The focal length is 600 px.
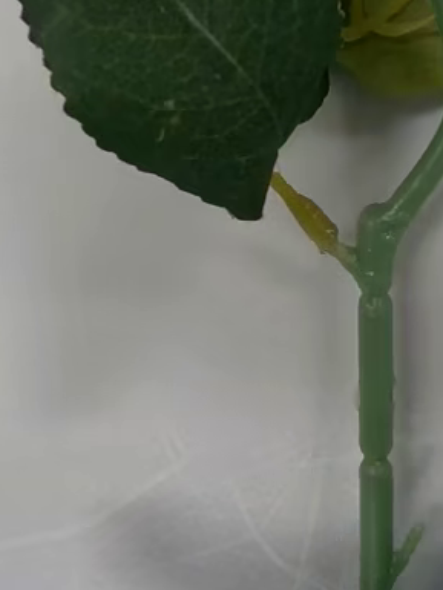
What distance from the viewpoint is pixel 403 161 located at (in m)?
0.101

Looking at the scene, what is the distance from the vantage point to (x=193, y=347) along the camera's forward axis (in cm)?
12.1

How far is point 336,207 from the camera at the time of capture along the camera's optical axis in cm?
10.6

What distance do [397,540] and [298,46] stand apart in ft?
0.322

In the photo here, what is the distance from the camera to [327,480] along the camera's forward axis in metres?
0.121

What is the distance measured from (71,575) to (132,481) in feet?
0.105

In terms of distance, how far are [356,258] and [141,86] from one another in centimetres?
4.7

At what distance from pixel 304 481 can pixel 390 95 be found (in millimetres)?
77

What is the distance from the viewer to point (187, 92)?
67 mm

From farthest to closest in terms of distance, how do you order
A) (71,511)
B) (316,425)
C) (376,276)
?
(71,511) → (316,425) → (376,276)

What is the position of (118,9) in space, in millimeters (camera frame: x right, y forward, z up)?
(-11, 65, 31)

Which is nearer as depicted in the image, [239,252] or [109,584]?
[239,252]

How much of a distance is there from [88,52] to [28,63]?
56mm

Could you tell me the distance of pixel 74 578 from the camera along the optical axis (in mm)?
144

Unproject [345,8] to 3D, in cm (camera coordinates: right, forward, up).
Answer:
(1.9, 8.9, 4.4)

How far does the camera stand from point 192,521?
5.19 inches

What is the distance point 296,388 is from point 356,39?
0.064m

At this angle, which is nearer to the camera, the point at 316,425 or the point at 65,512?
the point at 316,425

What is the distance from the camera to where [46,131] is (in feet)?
0.383

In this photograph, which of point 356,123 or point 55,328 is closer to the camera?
point 356,123

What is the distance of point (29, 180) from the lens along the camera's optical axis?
12.0cm

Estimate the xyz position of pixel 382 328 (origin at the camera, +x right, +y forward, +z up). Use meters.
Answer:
(0.028, 0.102, -0.006)

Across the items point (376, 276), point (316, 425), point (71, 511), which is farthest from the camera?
point (71, 511)
